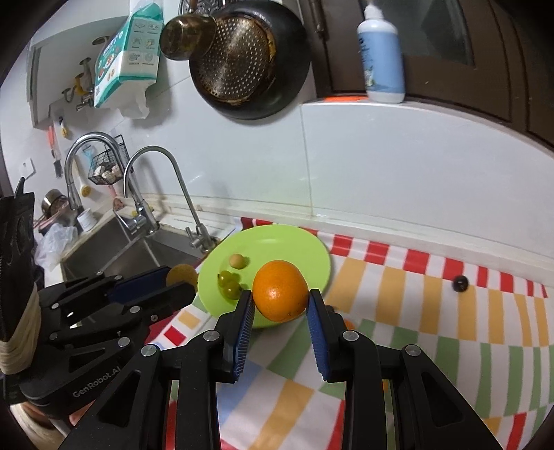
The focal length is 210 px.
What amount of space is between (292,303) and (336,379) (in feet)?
0.15

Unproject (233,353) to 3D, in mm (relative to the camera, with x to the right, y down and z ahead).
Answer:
(-17, 43, 70)

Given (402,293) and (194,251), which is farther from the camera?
(194,251)

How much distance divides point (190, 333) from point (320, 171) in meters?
0.33

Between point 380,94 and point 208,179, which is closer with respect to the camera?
point 380,94

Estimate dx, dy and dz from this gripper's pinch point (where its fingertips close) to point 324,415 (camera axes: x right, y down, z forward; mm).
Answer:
(46, 155, 38)

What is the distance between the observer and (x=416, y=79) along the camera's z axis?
0.21 metres

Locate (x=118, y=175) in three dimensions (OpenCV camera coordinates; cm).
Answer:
(-57.9, -22.4, 57.6)

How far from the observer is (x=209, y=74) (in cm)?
25.4

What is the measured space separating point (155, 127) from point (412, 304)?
0.68 m

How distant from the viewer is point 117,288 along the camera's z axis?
122 millimetres

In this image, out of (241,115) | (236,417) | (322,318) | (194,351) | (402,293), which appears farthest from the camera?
(241,115)

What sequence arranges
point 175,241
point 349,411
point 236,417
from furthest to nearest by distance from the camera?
1. point 175,241
2. point 236,417
3. point 349,411

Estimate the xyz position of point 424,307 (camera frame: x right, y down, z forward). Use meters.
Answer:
(0.208, 0.100, 0.246)

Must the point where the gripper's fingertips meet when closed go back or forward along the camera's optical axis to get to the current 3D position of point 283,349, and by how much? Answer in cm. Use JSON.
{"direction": "forward", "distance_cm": 11.5}

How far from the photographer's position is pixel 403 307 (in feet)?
0.84

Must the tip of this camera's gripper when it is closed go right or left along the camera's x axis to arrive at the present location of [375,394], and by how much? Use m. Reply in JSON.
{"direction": "right", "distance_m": 0.028}

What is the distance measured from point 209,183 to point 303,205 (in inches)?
9.41

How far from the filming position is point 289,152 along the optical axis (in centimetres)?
33.8

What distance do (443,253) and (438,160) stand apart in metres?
0.16

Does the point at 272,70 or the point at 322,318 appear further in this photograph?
the point at 272,70

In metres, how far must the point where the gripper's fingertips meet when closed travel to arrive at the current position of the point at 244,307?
0.04

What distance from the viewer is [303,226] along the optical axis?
1.325 feet

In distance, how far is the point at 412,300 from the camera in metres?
0.26

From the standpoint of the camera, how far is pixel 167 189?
1.922 ft

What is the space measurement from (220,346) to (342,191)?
31.7 cm

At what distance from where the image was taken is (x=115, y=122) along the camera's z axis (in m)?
0.51
